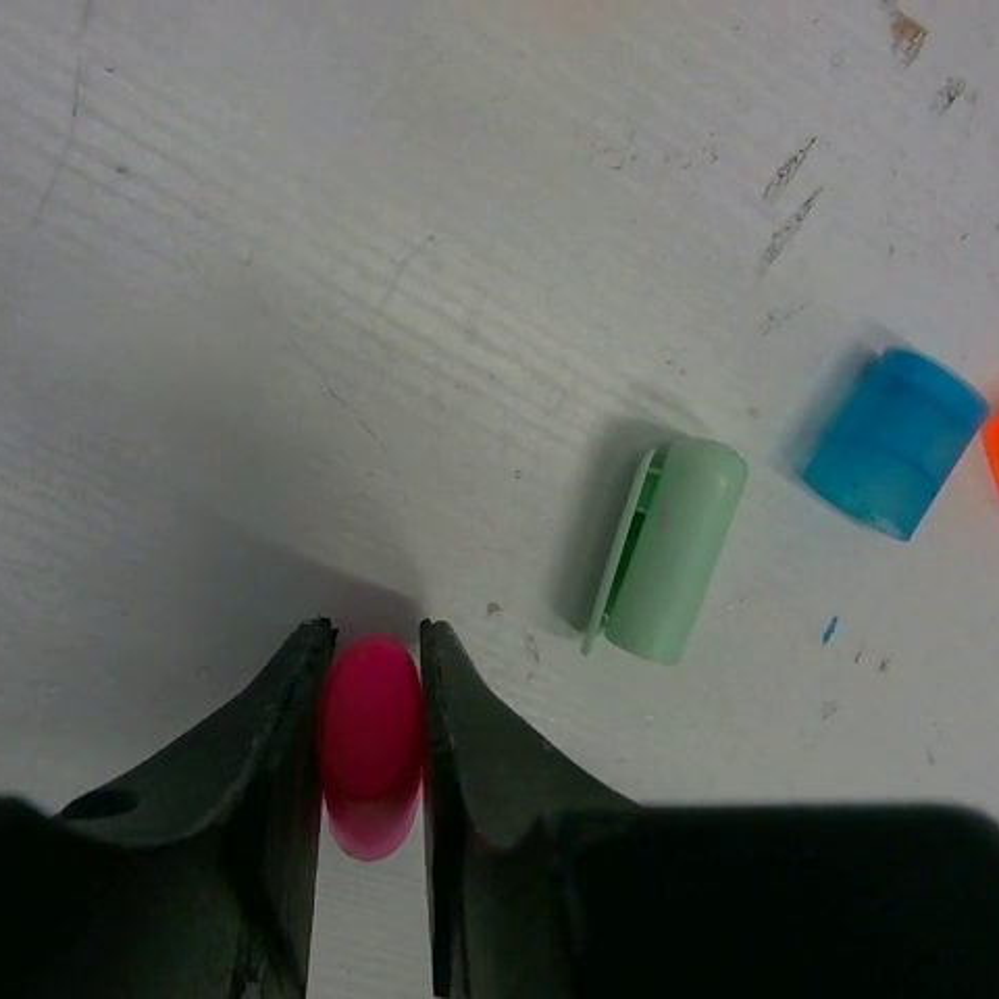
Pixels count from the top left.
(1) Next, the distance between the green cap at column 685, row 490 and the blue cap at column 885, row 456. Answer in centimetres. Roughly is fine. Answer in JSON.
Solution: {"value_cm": 5}
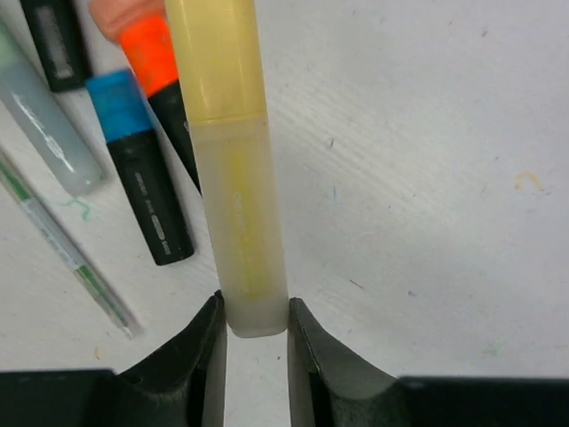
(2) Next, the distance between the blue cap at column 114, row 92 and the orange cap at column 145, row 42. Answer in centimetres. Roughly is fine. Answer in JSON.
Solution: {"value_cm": 3}
